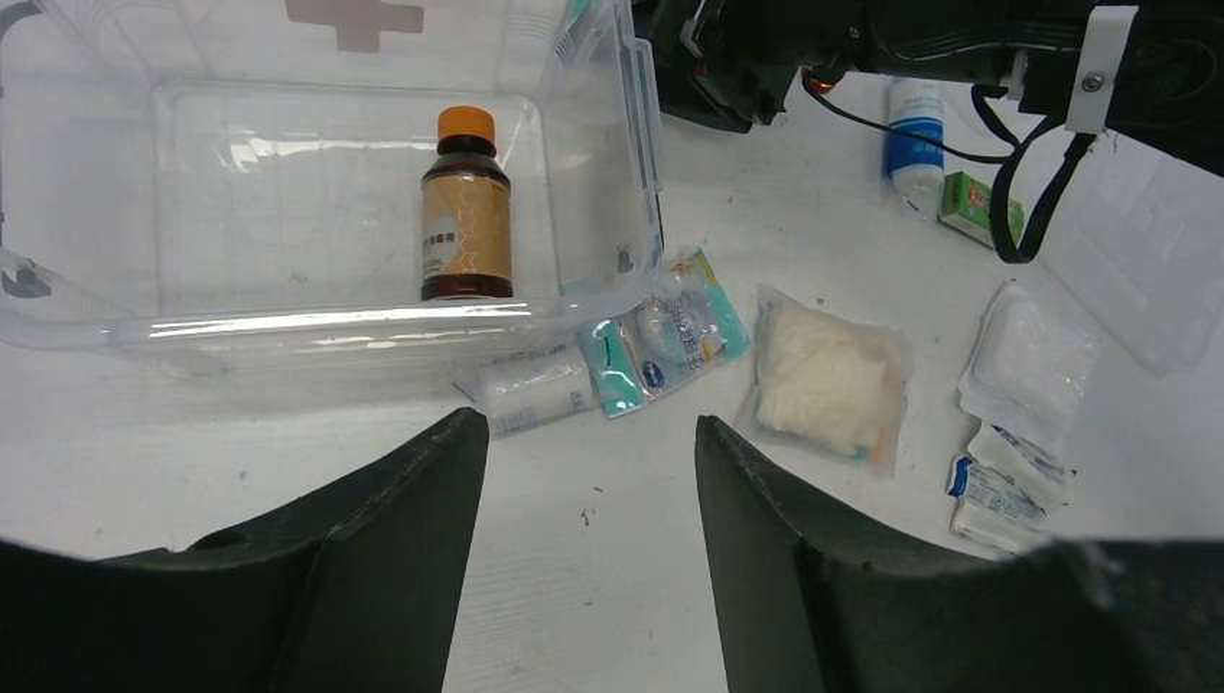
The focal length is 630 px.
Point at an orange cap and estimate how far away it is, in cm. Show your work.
Pixel: (461, 121)
Endpoints: (437, 121), (494, 124)
Size in pixels = √((494 - 437)² + (124 - 121)²) = 57 px
Physical size ≈ 2.8 cm
Distance from the camera = focal length × physical size / size in pixels = 630 × 2.8 / 57 = 30.9 cm
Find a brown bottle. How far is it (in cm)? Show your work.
Pixel: (465, 184)
Endpoints: (423, 202), (508, 202)
Size in pixels = 508 - 423 = 85 px
Physical size ≈ 4.0 cm
Distance from the camera = focal length × physical size / size in pixels = 630 × 4.0 / 85 = 29.6 cm
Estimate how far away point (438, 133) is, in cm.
31.6
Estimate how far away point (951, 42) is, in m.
0.22
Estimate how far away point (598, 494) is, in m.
0.34
